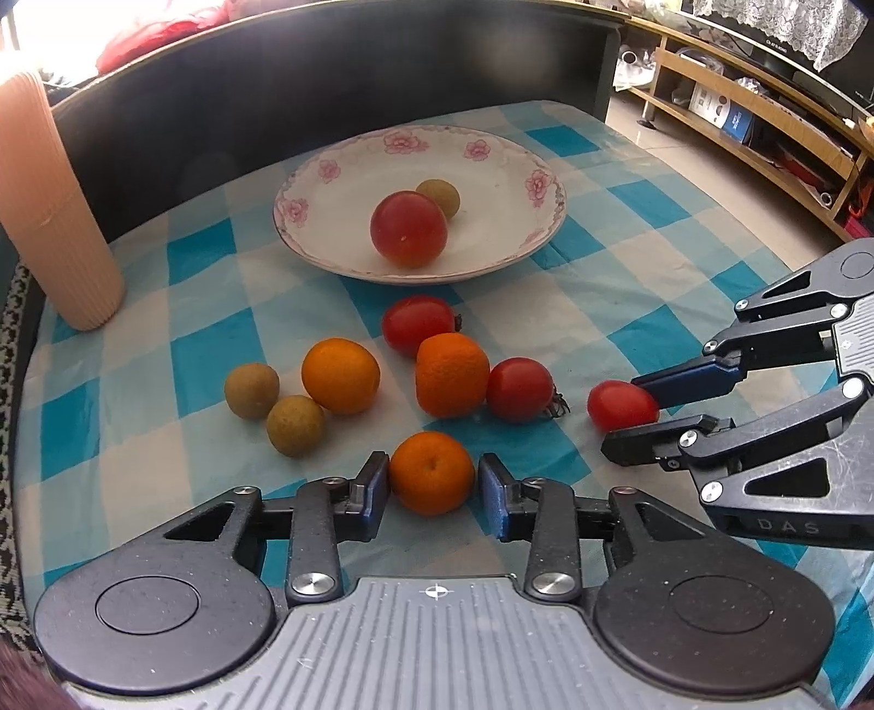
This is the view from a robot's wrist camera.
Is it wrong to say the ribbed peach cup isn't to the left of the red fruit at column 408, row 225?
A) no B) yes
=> B)
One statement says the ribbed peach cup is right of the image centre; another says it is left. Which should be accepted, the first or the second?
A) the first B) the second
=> B)
